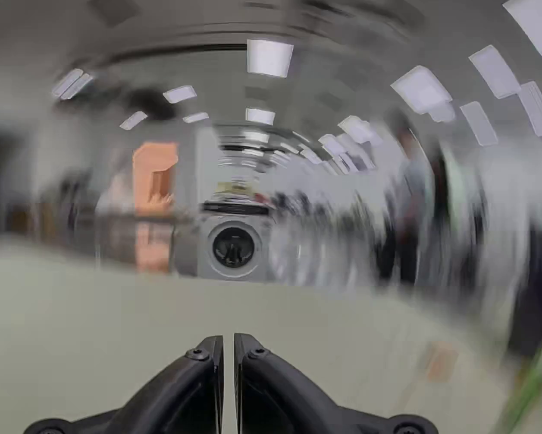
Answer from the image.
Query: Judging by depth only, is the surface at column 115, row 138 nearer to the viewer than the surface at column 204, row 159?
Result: Yes.
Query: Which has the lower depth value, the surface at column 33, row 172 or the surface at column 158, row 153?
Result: The surface at column 33, row 172.
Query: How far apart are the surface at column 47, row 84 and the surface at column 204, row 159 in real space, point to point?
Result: 5.33 meters.
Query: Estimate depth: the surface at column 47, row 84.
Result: 3.99 meters.
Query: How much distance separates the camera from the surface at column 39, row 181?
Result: 3.75 meters.
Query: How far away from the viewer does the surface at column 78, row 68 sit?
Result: 4.14 meters.
